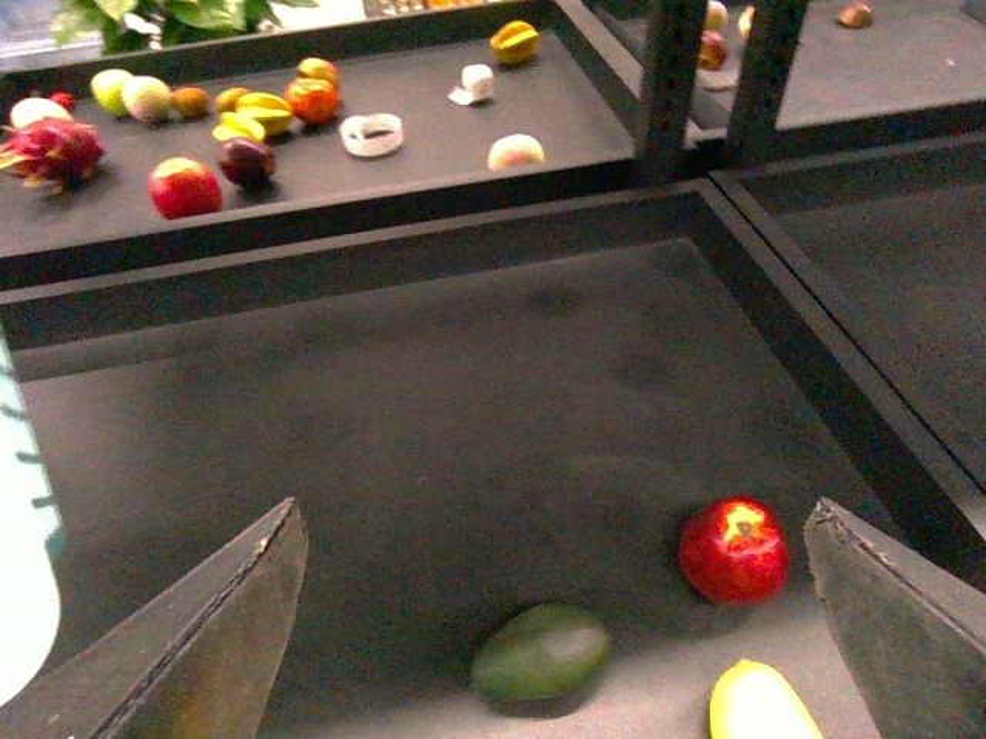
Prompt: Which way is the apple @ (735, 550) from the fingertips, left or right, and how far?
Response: 16.4 centimeters to the right

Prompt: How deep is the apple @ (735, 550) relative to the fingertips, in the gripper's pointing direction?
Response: approx. 24.0 centimeters

